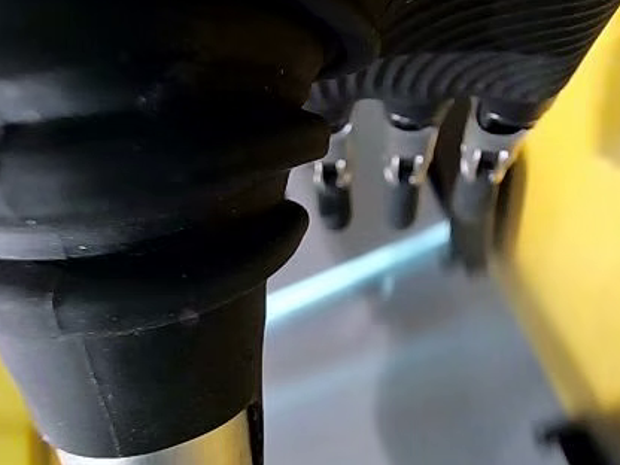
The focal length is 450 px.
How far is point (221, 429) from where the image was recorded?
83 millimetres

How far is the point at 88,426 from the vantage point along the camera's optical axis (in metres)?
0.074

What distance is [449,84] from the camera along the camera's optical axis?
4.22 inches

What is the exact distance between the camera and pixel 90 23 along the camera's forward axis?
0.047 metres

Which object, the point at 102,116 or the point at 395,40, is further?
the point at 395,40

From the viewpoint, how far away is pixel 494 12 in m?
0.084

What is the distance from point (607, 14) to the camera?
9.1cm

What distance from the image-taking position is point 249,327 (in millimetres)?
80

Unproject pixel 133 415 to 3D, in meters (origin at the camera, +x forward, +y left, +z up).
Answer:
(0.073, 0.029, -0.030)

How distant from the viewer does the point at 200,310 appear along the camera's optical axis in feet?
0.214

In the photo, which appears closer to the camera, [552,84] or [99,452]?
[99,452]

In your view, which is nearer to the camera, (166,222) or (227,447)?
(166,222)

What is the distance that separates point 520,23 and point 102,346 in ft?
0.303

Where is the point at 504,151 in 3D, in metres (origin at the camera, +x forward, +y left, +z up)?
(0.158, -0.069, 0.028)

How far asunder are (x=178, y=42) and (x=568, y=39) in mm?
83

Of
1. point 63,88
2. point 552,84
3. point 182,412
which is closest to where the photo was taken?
point 63,88

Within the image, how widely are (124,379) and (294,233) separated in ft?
0.116

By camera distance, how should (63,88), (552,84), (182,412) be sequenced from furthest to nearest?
(552,84) → (182,412) → (63,88)

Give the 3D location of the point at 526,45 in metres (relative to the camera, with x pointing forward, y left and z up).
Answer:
(0.094, -0.045, 0.038)

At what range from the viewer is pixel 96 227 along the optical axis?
58 millimetres

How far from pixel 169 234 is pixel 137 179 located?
0.037 feet
